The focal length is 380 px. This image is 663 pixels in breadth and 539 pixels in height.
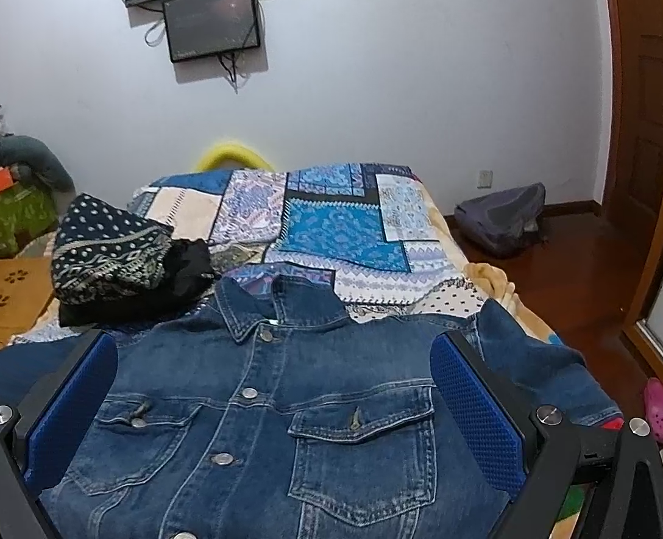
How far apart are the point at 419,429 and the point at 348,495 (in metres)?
0.088

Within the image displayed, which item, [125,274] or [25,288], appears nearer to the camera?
[125,274]

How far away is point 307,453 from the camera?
0.306m

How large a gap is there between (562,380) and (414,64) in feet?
4.909

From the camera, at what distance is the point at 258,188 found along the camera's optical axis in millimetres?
915

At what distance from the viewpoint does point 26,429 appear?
5.6 cm

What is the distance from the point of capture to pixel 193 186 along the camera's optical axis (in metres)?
0.906

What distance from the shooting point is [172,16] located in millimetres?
1168

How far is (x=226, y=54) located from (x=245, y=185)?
0.821 m

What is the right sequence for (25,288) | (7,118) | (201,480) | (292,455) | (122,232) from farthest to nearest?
1. (7,118)
2. (25,288)
3. (122,232)
4. (292,455)
5. (201,480)

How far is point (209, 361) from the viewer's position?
439mm

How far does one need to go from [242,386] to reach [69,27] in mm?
1783

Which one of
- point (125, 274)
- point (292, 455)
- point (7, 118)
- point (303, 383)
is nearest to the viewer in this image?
point (292, 455)

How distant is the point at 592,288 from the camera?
1369mm

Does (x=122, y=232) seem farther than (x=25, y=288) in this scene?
No

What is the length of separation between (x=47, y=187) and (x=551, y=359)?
81.21 inches

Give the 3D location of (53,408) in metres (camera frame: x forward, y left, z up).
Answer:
(0.065, 0.062, -0.035)

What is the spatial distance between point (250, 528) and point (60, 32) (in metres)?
1.951

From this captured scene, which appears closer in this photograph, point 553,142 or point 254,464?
point 254,464

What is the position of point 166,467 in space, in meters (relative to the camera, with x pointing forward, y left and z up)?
(0.277, 0.137, -0.180)

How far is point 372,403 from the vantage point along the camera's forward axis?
1.097 feet

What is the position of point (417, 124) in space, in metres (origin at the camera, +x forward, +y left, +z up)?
(1.607, -0.408, 0.646)

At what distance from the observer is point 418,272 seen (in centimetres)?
68.0
